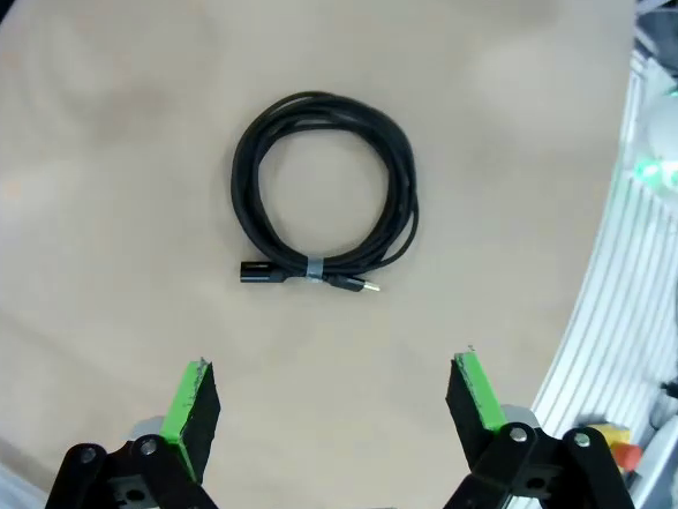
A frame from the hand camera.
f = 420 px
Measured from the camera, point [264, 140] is 28.4cm away.
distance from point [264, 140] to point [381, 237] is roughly 10.8cm
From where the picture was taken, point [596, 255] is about 51.2cm away.
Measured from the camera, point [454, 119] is 32.0cm away.
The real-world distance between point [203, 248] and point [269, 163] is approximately 7.8cm.
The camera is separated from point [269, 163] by 29.7cm.
